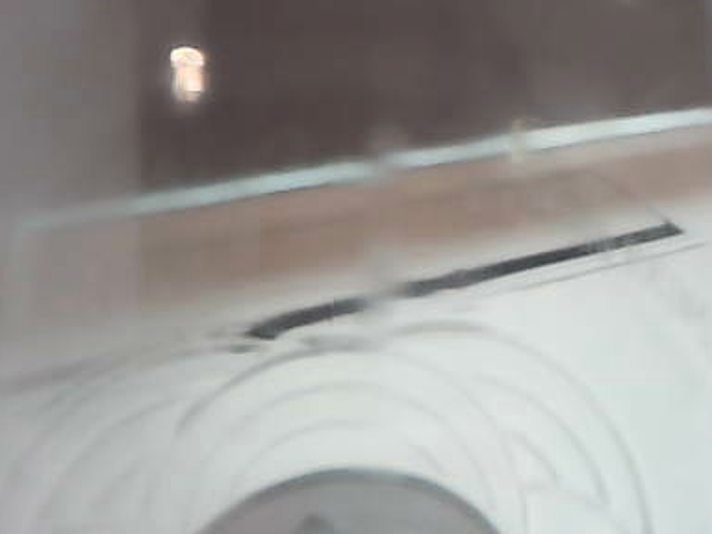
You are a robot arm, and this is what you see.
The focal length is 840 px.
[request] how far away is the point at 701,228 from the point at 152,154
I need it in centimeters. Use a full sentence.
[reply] Taking depth into account, the point at 152,154 and the point at 701,228 are 31.4 cm apart.
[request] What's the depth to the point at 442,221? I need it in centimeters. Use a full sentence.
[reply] Seen from the camera, the point at 442,221 lies at a depth of 48.6 cm.
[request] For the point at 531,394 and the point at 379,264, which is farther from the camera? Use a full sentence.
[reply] Ranking the point at 531,394 and the point at 379,264 by depth, the farther comes out as the point at 379,264.
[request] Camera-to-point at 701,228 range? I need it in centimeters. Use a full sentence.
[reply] In camera coordinates, the point at 701,228 has a depth of 47.7 cm.
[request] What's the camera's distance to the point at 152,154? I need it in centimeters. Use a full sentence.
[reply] The depth of the point at 152,154 is 48.0 cm.
